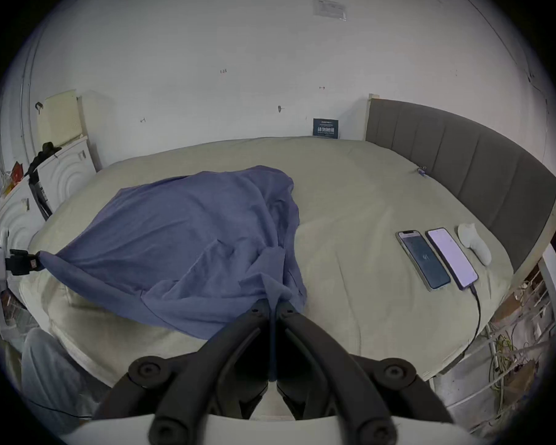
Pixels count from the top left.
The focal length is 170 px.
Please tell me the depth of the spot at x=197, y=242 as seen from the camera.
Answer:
8.8 in
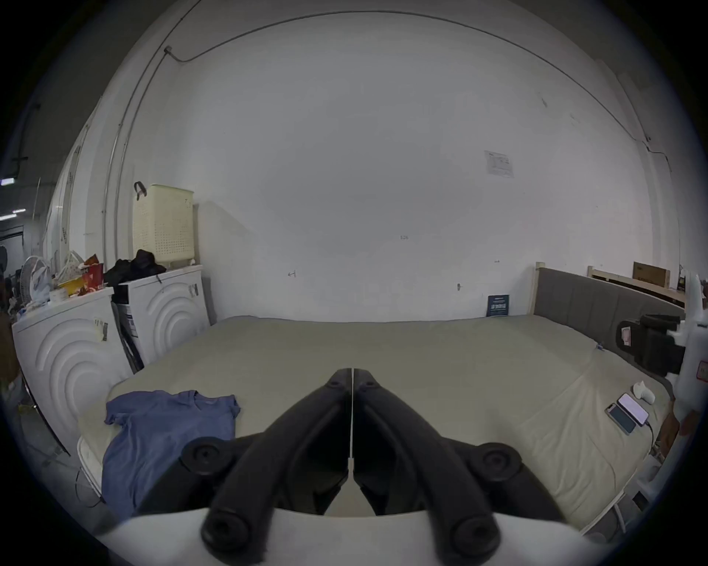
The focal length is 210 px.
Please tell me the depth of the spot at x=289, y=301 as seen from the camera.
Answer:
47.1 in
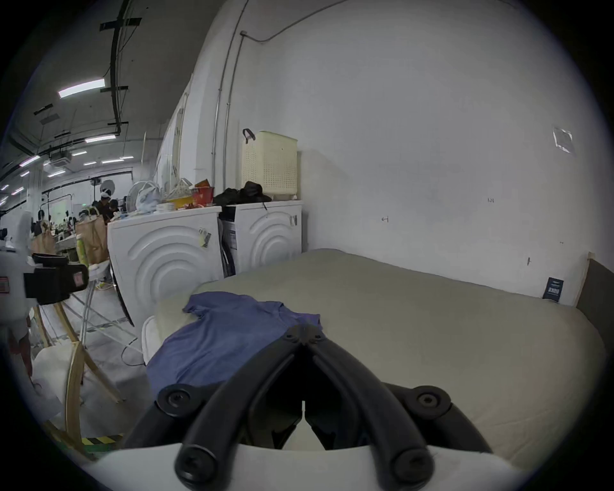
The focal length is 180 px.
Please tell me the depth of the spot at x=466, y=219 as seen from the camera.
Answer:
28.8 in
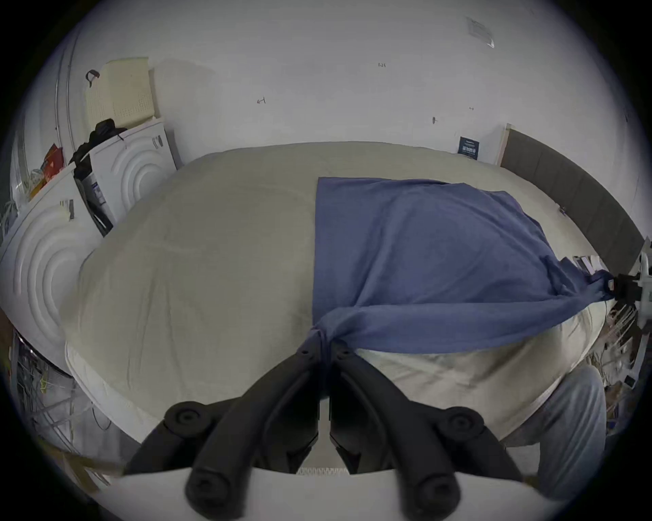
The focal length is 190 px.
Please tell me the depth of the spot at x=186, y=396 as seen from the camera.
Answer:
5.4 in
